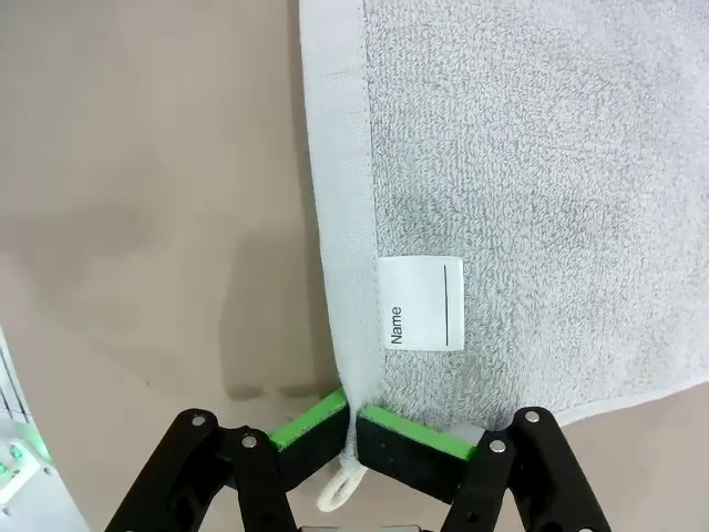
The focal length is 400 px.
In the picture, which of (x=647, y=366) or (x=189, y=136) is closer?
(x=189, y=136)

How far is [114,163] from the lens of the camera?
0.373ft

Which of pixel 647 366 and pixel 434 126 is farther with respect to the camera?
pixel 647 366

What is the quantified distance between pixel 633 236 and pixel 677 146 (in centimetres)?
4.2

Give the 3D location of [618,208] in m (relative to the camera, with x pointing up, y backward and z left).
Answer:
(0.023, -0.118, -0.091)

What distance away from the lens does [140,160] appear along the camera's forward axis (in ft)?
0.374

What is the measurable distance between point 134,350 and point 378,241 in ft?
0.325

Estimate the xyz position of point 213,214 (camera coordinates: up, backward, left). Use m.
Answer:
(0.019, -0.120, 0.045)

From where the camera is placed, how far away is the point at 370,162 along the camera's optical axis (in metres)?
0.117

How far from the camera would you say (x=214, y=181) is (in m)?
0.117

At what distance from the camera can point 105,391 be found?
140 millimetres

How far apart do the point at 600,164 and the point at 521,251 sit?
0.042 meters

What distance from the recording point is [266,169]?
0.117 metres

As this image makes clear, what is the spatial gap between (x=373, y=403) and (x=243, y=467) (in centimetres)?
5.4

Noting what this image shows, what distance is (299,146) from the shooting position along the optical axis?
0.115 m

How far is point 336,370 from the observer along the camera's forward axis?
13.7 cm

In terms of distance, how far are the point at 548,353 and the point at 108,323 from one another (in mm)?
162

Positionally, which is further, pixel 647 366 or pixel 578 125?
pixel 647 366

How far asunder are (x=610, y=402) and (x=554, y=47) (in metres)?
0.141

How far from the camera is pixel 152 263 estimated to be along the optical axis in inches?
4.89

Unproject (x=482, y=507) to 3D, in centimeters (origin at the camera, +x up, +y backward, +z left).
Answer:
(-5.6, -8.4, -3.1)
